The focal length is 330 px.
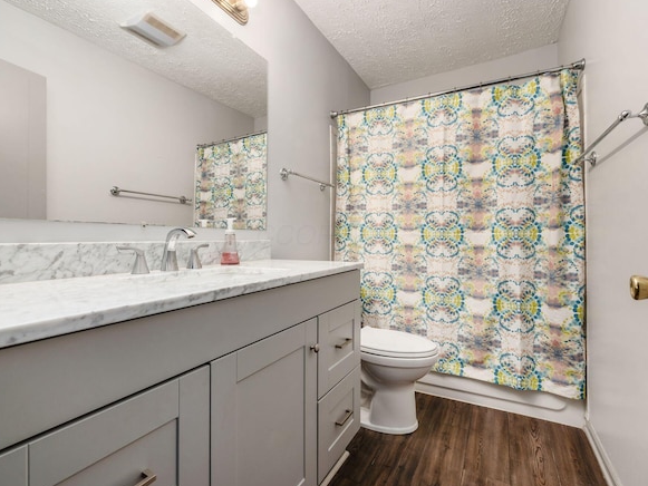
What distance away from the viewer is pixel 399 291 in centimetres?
211

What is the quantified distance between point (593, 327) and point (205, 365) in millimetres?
1732

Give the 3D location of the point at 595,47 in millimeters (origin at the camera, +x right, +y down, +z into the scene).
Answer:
(1202, -869, 1430)

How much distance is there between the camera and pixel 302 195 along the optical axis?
6.68ft

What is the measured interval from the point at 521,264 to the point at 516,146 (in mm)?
649

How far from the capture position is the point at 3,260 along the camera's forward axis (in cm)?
83

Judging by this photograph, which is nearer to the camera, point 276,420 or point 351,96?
point 276,420

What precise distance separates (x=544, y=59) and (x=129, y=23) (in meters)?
2.47

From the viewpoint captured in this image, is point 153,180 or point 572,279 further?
point 572,279

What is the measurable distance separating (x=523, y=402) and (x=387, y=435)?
2.68 feet

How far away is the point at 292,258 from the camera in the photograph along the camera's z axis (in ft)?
6.40

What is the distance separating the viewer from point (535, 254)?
175 centimetres

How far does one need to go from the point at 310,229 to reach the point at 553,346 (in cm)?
148

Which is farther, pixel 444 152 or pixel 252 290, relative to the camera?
pixel 444 152

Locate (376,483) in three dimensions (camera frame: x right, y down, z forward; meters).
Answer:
(0.21, 0.95, 1.34)

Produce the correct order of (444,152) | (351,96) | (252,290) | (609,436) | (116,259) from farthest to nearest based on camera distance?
(351,96) > (444,152) > (609,436) > (116,259) > (252,290)

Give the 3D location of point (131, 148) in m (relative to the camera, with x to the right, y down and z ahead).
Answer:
(-0.66, -0.33, 1.14)

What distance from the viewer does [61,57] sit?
95 cm

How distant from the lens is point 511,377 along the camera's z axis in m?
1.82

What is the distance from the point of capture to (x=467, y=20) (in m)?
1.97

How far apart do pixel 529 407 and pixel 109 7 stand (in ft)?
8.52

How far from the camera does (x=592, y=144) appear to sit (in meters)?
1.38

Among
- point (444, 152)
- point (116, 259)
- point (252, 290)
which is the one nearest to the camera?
point (252, 290)
